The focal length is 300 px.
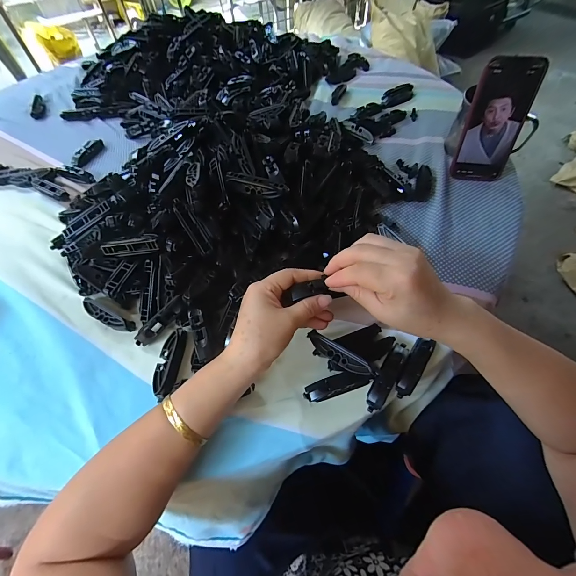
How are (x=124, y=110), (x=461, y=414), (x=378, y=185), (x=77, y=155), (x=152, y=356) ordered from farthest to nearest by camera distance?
1. (x=124, y=110)
2. (x=77, y=155)
3. (x=378, y=185)
4. (x=461, y=414)
5. (x=152, y=356)

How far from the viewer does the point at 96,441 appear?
30.7cm

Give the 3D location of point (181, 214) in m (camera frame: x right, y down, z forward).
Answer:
(-0.130, -0.089, 0.370)

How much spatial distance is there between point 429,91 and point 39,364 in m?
0.85

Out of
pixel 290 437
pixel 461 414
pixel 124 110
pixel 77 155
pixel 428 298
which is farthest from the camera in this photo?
pixel 124 110

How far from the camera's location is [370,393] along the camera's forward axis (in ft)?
1.03

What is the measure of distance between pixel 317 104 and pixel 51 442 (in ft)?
2.37

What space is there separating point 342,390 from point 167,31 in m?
0.85

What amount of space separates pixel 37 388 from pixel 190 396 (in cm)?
21.5

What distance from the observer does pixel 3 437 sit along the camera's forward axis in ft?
1.04

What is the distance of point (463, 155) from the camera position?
49.1 cm

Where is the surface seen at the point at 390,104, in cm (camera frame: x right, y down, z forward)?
(21.9, -39.2, 64.8)

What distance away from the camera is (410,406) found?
47.5 cm

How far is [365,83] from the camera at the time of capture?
0.72 m

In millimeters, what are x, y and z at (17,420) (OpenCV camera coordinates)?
(-289, 141, 324)

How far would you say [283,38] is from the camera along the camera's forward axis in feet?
2.58

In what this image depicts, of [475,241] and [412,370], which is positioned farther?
[475,241]

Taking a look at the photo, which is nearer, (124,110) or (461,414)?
(461,414)

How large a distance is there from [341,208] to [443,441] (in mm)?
356

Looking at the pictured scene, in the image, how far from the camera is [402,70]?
2.464 ft

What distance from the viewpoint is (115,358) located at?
1.155ft

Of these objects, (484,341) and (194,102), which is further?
(194,102)

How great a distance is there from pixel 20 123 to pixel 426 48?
7.485ft
